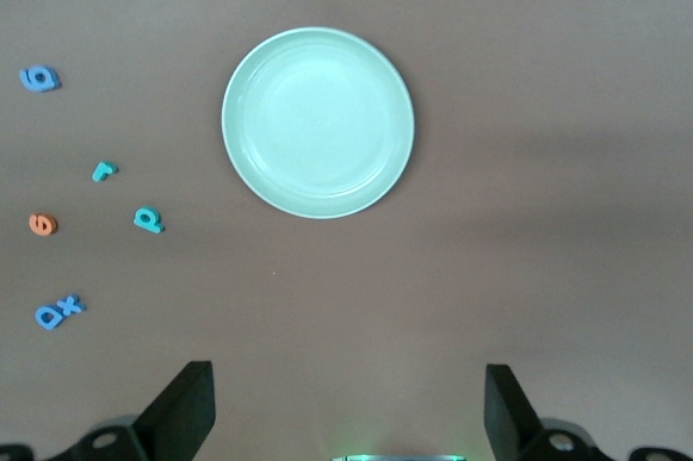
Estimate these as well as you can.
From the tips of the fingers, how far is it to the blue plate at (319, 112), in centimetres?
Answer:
approximately 36.9 cm
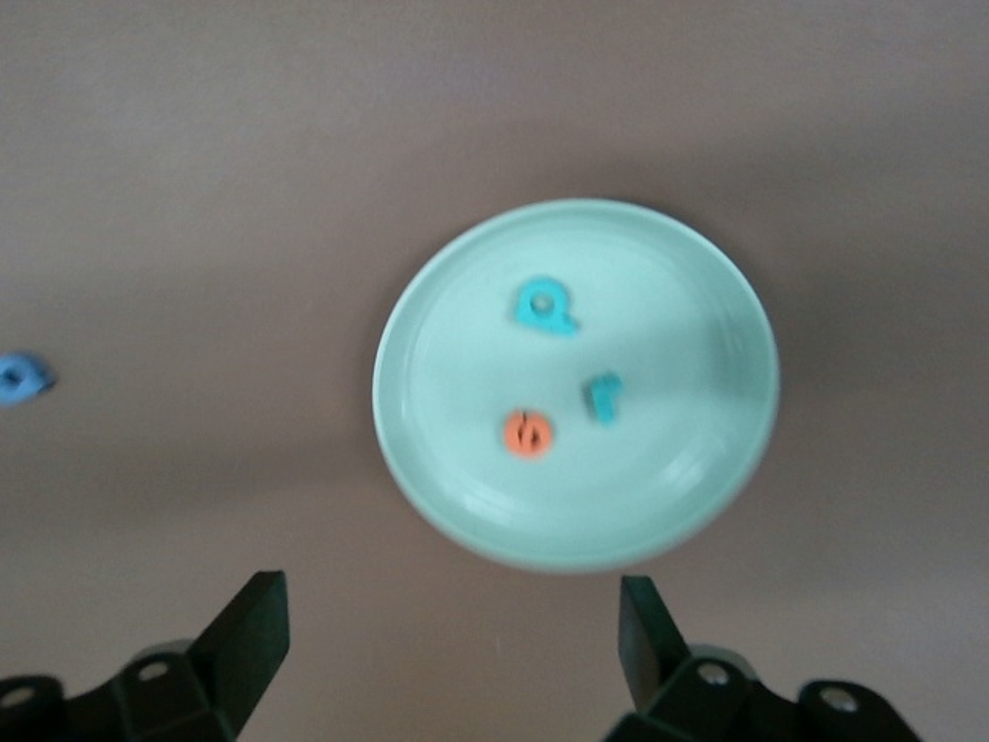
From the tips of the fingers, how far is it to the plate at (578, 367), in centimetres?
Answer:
approximately 16.8 cm
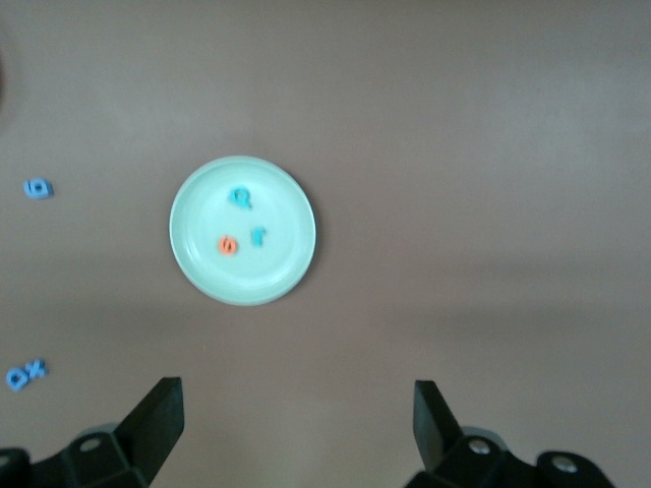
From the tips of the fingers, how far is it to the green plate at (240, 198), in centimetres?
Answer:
approximately 41.1 cm
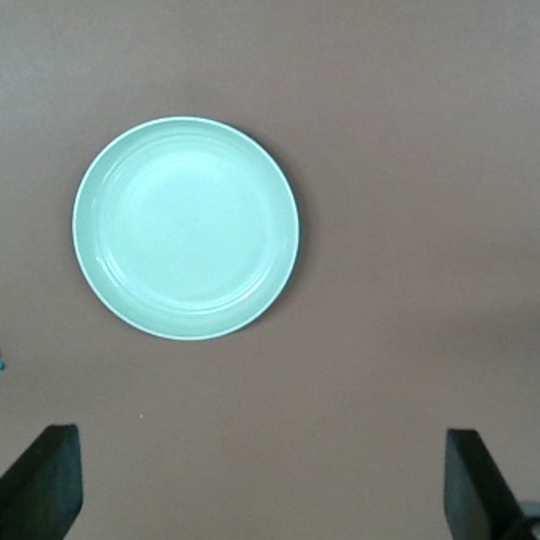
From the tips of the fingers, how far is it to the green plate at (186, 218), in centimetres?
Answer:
approximately 41.4 cm
